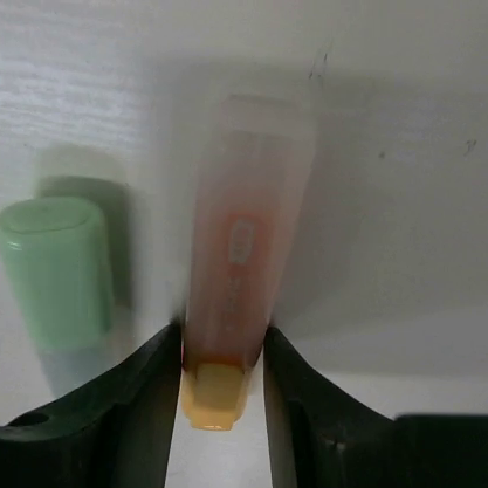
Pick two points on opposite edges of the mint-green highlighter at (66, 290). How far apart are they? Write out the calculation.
Physical span ≈ 2.4 cm
Opposite edges: (19, 305), (110, 277)
Apparent span = sqrt((110 - 19)^2 + (305 - 277)^2) = 95 px
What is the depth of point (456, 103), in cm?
9.0
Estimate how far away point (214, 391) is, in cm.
14.5
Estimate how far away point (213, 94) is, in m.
0.090
